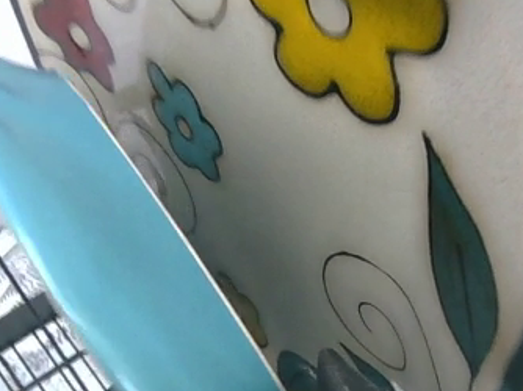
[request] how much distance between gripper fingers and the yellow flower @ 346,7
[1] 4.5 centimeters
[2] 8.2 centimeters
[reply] 2
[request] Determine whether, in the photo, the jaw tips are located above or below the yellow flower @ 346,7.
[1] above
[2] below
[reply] 2
